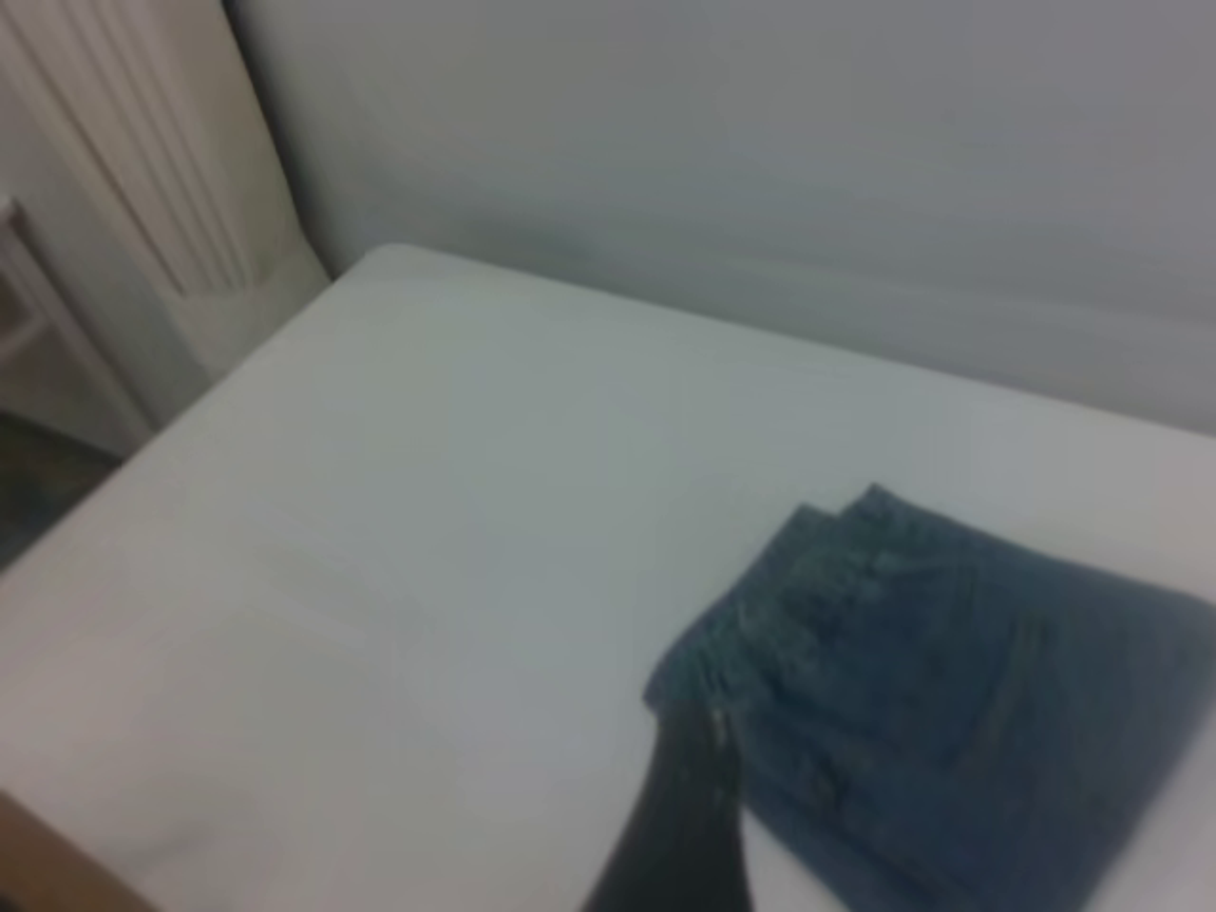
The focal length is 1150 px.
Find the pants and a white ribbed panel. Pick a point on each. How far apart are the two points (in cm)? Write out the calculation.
Pants: at (949, 722), depth: about 64.1 cm
White ribbed panel: at (132, 189), depth: about 113.8 cm
Offset in the image plane: about 76.9 cm
Depth offset = 113.8 - 64.1 = 49.7 cm
Distance = sqrt(offset in the image plane^2 + depth offset^2) = sqrt(76.9^2 + 49.7^2) = 91.6 cm
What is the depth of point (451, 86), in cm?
104.6
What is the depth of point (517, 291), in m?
1.092
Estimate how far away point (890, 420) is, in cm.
84.5
